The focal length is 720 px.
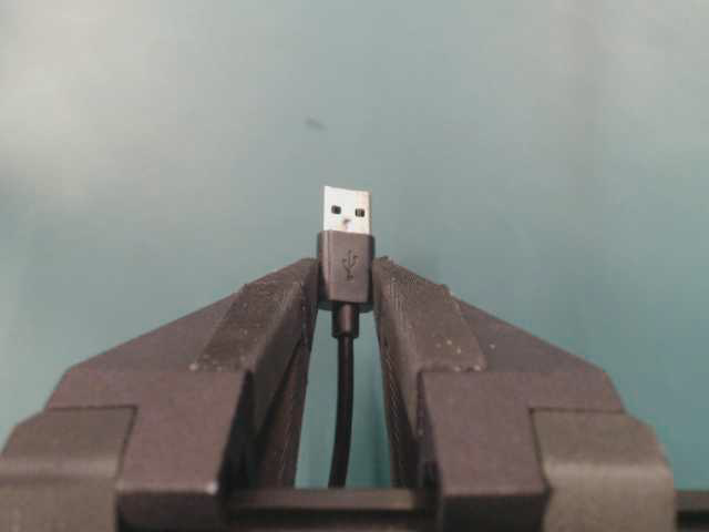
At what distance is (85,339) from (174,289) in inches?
0.88

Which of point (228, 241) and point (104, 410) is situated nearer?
point (104, 410)

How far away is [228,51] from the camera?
0.180m

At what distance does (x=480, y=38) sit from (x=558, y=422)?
128mm

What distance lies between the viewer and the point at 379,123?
0.175 m

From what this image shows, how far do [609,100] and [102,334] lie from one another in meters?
0.132

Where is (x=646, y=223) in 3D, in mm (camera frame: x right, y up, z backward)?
(69, 12, -167)

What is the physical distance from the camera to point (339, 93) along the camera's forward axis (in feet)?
0.582

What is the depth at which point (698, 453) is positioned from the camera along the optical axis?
151 millimetres

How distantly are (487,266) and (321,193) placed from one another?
43 millimetres

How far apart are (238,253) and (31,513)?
103 mm

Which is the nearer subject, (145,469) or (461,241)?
(145,469)

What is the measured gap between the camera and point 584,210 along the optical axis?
16.9 centimetres

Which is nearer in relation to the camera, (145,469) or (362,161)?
(145,469)

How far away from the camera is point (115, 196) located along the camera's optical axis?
0.171 metres

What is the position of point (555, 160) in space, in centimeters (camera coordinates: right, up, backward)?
(4.9, 2.8, -17.2)

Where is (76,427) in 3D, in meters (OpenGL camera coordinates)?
(-0.029, -0.016, -0.076)

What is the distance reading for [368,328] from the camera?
0.167 metres

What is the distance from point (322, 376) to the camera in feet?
0.536

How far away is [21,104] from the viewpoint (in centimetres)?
17.6

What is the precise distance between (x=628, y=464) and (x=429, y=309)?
45 mm
